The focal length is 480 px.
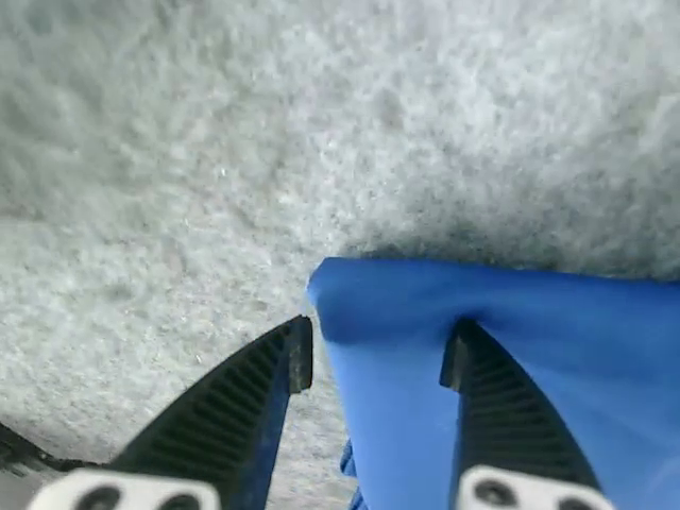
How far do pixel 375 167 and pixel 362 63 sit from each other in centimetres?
2.5

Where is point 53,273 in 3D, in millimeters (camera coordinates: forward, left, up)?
(156, 96, -6)

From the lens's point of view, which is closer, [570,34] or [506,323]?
[570,34]

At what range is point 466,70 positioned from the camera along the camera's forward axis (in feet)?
0.334

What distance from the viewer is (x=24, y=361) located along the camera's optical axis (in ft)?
0.629

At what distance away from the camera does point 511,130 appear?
10.9 cm

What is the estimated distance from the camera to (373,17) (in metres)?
0.097

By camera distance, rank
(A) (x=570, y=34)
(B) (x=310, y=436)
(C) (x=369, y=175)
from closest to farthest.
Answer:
1. (A) (x=570, y=34)
2. (C) (x=369, y=175)
3. (B) (x=310, y=436)

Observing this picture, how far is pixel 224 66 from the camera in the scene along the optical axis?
0.350ft

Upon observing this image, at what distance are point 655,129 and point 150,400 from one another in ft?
0.635

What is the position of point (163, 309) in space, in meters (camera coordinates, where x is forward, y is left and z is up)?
(0.160, 0.063, -0.018)

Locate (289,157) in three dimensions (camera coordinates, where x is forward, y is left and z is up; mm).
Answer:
(119, 15, 24)

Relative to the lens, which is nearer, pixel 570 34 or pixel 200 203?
pixel 570 34

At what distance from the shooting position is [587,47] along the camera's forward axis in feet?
0.316

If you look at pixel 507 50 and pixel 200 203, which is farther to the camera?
pixel 200 203

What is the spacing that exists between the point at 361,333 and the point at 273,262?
33 mm

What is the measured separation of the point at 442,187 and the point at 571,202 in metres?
0.031

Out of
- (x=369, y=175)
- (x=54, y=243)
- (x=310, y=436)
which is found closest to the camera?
(x=369, y=175)

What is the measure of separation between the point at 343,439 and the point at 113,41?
0.525 feet

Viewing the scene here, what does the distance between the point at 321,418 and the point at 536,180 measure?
0.123 m

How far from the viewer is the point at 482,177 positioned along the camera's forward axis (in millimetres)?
117

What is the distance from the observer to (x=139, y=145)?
0.399 feet

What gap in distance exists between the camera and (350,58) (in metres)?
0.103
